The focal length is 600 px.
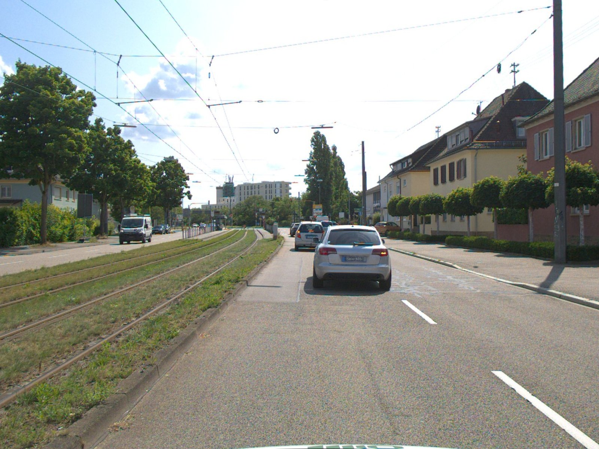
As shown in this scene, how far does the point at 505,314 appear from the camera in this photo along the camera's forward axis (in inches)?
407

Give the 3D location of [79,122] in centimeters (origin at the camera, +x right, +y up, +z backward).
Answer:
(-1564, 690, -4374)

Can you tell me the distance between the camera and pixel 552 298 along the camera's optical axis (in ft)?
41.4

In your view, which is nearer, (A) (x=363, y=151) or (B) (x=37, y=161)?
(B) (x=37, y=161)

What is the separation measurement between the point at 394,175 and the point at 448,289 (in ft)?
192

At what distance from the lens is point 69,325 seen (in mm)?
9118

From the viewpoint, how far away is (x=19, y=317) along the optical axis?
10.0 m

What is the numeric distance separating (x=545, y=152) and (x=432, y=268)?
14969 millimetres

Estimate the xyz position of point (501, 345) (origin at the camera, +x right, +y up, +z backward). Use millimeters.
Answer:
(2584, -1476, -7625)

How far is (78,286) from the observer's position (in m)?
14.7

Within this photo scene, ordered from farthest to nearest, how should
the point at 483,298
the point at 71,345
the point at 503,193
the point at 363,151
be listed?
the point at 363,151, the point at 503,193, the point at 483,298, the point at 71,345

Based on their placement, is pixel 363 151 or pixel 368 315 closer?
pixel 368 315

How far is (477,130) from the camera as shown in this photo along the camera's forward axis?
4765cm

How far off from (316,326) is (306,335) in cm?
73

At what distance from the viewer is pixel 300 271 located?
19.1 metres

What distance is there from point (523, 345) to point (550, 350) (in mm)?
398

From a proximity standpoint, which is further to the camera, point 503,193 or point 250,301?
point 503,193

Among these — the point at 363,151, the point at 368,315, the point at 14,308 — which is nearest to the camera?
the point at 368,315

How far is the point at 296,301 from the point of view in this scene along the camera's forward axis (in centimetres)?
1175

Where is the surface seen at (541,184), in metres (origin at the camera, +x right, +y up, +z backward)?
(11.08, 1.76, -27.23)

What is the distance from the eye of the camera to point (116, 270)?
1983cm

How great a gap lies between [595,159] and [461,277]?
13.0 meters

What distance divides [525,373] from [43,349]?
5.57 meters
